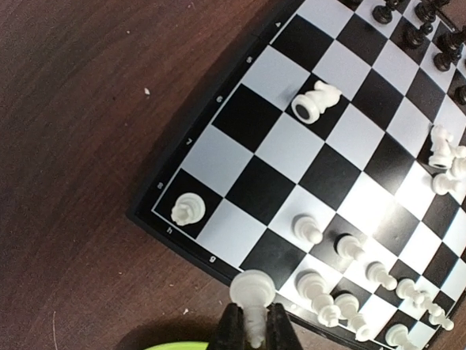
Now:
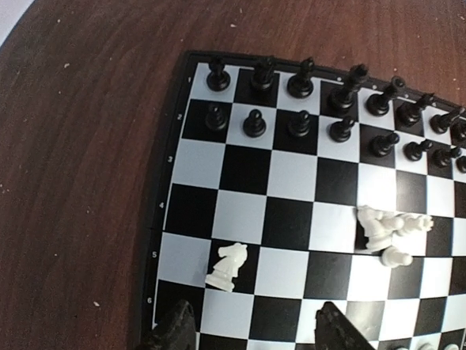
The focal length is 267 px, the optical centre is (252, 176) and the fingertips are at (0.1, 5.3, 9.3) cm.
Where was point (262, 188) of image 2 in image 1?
[370, 59]
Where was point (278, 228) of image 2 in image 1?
[370, 97]
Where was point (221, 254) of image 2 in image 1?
[317, 87]
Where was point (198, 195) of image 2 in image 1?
[315, 34]
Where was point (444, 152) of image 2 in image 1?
out of view
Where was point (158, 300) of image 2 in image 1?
[229, 103]
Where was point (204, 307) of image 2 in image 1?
[272, 130]
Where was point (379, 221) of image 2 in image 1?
[447, 143]
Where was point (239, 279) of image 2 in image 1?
[323, 116]
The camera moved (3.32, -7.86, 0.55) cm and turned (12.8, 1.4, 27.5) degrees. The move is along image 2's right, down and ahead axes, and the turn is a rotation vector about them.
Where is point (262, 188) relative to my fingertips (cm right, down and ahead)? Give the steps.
Match in image 1: (370, 59)
Lens distortion: too large to triangulate
Depth ~ 17.4 cm
Right of the camera = (x - centre x) * depth / focal length = (262 - 252) * 17.4 / 267 = 0.7 cm
Down from the camera = (y - centre y) * depth / focal length = (188 - 176) * 17.4 / 267 = 0.8 cm
Offset = (right, down, depth) - fingertips = (0.7, 0.8, 17.4) - (0.1, 5.3, 9.3) = (0.6, -4.5, 8.1) cm
Between the fingers? no
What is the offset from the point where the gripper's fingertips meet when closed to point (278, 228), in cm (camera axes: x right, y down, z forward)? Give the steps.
Match in image 1: (370, 97)
Lens distortion: too large to triangulate
Depth ~ 16.8 cm
Right of the camera = (x - centre x) * depth / focal length = (278 - 252) * 16.8 / 267 = 1.6 cm
Down from the camera = (y - centre y) * depth / focal length = (228 - 176) * 16.8 / 267 = 3.3 cm
Offset = (right, down, depth) - fingertips = (1.6, 3.3, 16.8) - (0.1, 5.3, 9.3) = (1.5, -2.0, 7.5) cm
Between the fingers? no
